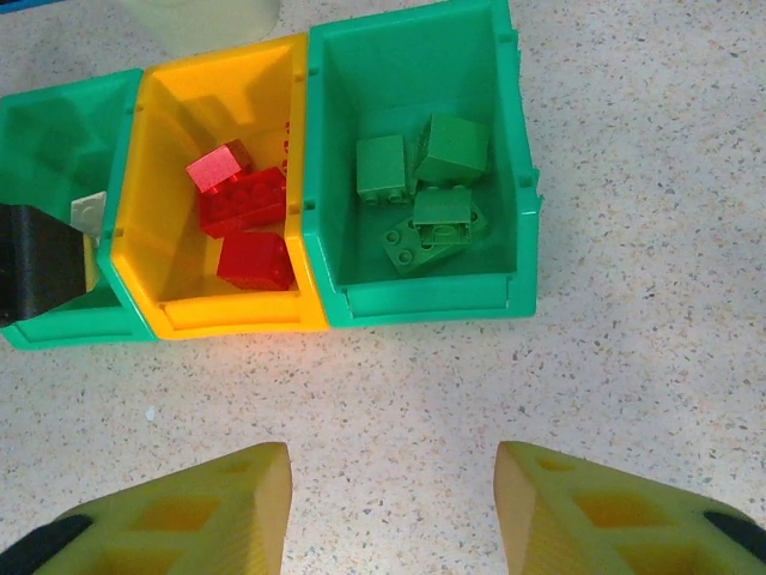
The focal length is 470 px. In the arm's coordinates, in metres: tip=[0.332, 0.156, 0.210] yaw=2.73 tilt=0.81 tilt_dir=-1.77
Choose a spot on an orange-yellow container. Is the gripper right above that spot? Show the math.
Orange-yellow container: at (200, 102)
Spot straight below the gripper: (465, 457)
Offset right in the picture ≈ -0.167 m
Offset up in the picture ≈ 0.240 m
Picture right, in the arm's axes = (cos(yaw), sin(yaw)) = (cos(2.73), sin(2.73)) = (-0.916, 0.400)
Picture up, in the arm's axes = (-sin(yaw), cos(yaw)) = (-0.400, -0.916)
Move = offset right * picture right + offset up * picture up = -0.167 * (-0.916, 0.400) + 0.240 * (-0.400, -0.916) = (0.057, -0.287) m
Goal = tip + move = (0.332, 0.156) + (0.057, -0.287) = (0.389, -0.131) m
Distance to move = sqrt(0.057^2 + (-0.287)^2) = 0.293 m
Lined up (within 0.02 m)? 0.293 >= 0.02, so no
